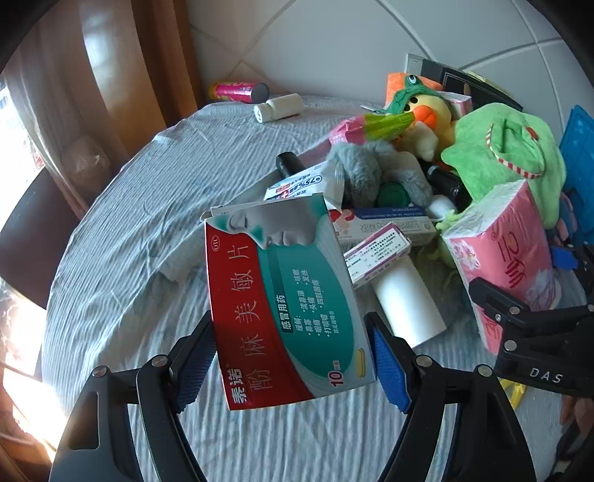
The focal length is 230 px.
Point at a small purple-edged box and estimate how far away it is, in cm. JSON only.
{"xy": [379, 256], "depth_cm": 18.8}
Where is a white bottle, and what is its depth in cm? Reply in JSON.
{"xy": [278, 108], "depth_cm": 44.5}
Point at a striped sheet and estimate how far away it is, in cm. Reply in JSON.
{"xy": [149, 260], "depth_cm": 27.2}
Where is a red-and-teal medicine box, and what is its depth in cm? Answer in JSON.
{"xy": [286, 297], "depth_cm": 11.0}
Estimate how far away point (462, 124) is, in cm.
23.0
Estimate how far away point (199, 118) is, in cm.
53.8
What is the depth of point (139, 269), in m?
0.264
